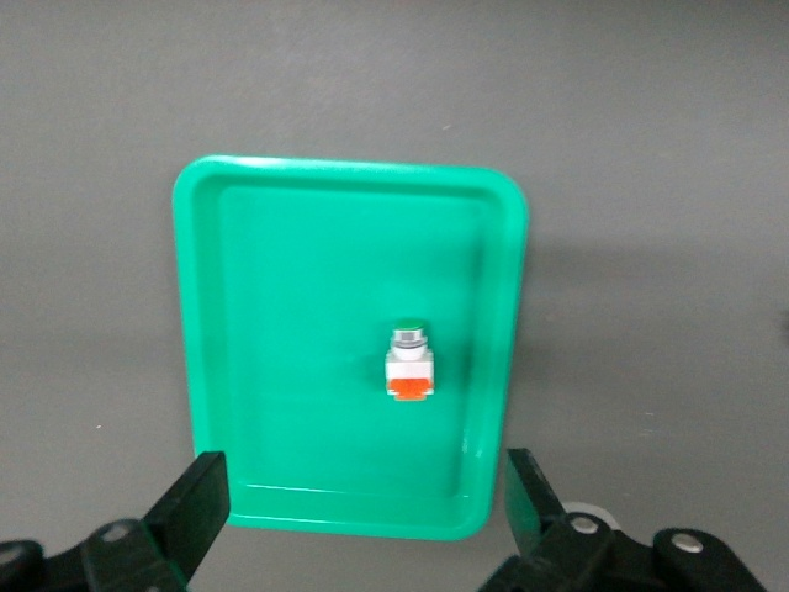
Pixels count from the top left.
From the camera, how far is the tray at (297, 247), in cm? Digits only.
38.7
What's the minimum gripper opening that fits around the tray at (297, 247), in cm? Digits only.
26.3
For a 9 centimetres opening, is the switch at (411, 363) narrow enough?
Yes
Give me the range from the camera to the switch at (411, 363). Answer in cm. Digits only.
38.2
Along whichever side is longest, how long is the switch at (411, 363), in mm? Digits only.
60
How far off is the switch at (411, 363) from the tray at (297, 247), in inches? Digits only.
5.1
